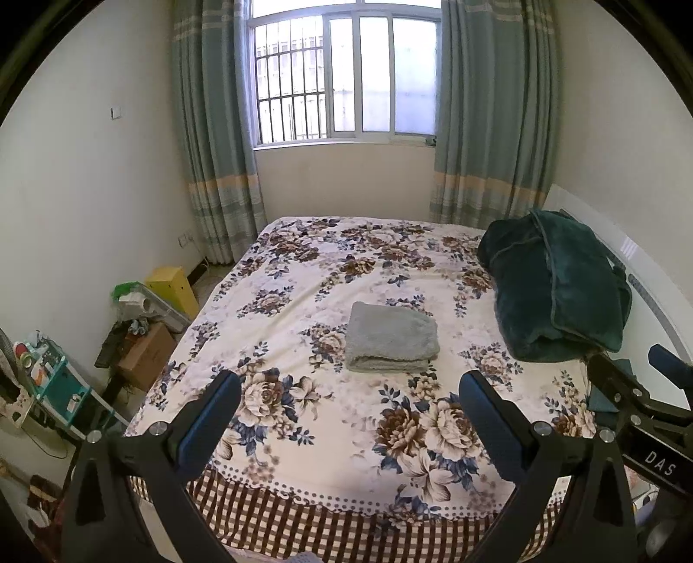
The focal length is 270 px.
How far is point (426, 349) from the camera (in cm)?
77.3
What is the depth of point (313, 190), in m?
1.813
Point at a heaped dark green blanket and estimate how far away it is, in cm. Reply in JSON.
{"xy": [561, 299], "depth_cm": 67.7}
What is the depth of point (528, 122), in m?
1.171
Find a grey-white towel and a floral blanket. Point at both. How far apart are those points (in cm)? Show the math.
Grey-white towel: pixel (386, 339), depth ≈ 80.6 cm
Floral blanket: pixel (333, 462), depth ≈ 56.4 cm
Gap across the image ≈ 31.7 cm
Depth gap = 80.6 − 56.4 = 24.2 cm
Distance = √(gap across the image² + depth gap²) = √(31.7² + 24.2²) = 39.9 cm
